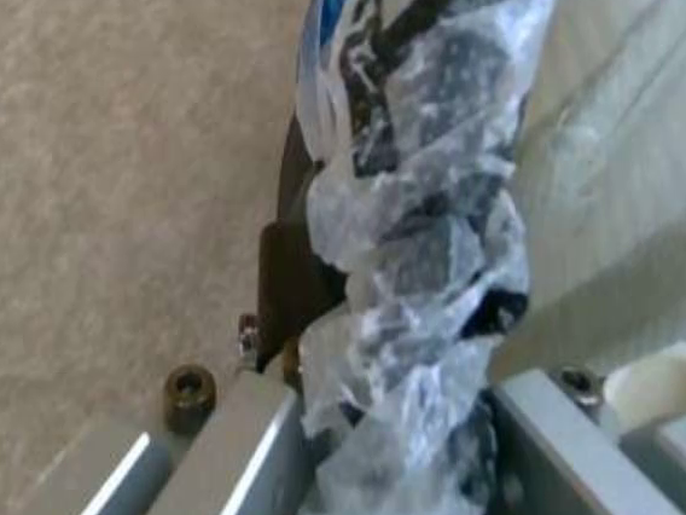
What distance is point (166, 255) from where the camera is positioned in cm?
39.1

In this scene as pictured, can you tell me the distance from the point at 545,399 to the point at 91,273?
34.7cm

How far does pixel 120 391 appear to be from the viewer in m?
0.38

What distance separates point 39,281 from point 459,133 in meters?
0.36

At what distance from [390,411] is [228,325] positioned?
31.3 cm

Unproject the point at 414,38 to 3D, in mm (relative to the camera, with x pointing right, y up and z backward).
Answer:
(11, 25, -89)

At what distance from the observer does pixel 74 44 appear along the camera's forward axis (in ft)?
1.29

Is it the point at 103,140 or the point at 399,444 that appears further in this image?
the point at 103,140

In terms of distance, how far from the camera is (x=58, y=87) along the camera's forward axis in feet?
1.27

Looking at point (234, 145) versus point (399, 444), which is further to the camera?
point (234, 145)

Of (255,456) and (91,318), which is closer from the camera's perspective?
(255,456)

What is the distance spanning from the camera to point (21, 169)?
1.237ft

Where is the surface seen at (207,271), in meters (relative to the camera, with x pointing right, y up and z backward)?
(-0.094, -0.007, -0.396)

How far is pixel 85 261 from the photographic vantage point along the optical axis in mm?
380

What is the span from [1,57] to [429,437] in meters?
0.40

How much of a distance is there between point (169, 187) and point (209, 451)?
13.07 inches

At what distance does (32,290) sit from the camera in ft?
1.22

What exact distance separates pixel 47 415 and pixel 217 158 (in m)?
0.17

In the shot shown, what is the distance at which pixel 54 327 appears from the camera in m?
0.37

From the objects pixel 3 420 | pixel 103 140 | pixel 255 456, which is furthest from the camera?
pixel 103 140

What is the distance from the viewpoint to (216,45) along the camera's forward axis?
41.6 centimetres

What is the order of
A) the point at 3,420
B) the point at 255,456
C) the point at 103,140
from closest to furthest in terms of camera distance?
the point at 255,456 → the point at 3,420 → the point at 103,140

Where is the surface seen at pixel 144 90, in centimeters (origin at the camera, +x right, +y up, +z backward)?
(-14.2, 8.9, -40.1)
